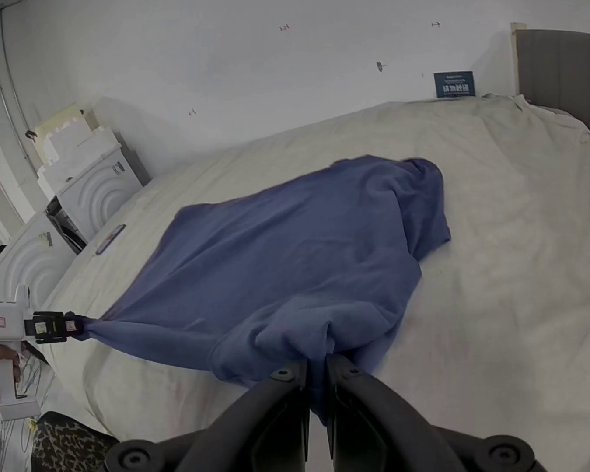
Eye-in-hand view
Prompt: Need depth of the point at column 378, row 47 from the camera. (in mm) Say it as you would aloud.
Response: eight hundred one millimetres

Prompt: Estimate depth: the point at column 461, row 134. (in mm) Say it as you would aloud.
Response: four hundred seventy-two millimetres

Prompt: How far apart are the point at column 299, row 123 and the point at column 504, row 112 in real space, point to point? (in mm) Say it as you would aloud.
Response: eight hundred seventy-four millimetres

